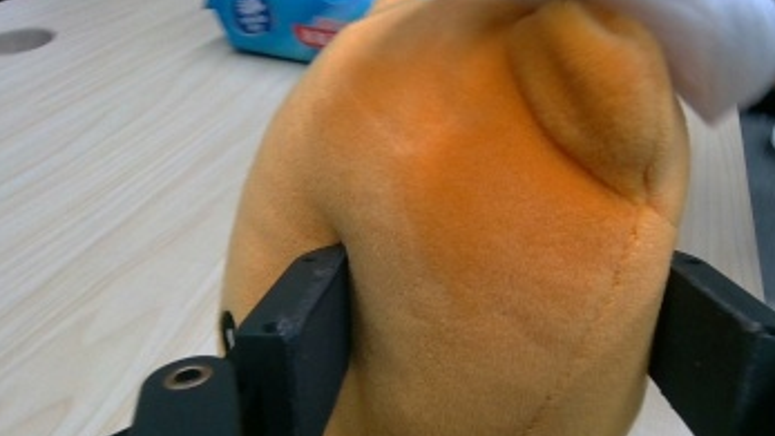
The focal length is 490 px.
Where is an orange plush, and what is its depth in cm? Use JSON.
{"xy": [476, 148], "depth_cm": 7.8}
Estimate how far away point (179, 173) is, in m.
0.256
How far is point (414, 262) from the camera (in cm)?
7.9
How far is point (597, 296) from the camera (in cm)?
7.4
